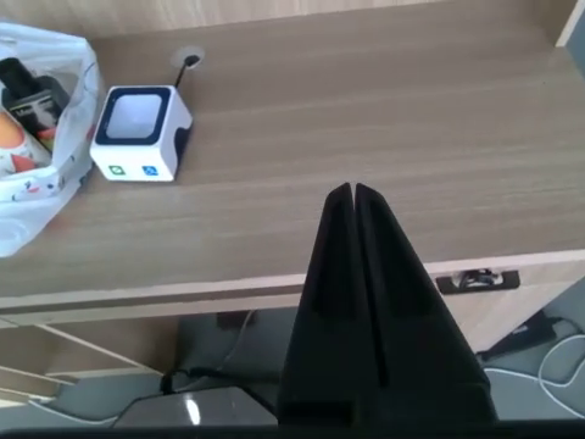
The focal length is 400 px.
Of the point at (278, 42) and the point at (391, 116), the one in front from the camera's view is the point at (391, 116).
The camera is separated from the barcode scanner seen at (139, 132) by 49 cm.
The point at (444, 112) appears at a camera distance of 52 cm.
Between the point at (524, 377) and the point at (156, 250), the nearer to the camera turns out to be the point at (156, 250).
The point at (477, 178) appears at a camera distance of 46 cm.
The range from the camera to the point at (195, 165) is 52 cm.
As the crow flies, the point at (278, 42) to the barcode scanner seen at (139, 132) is 28 cm.
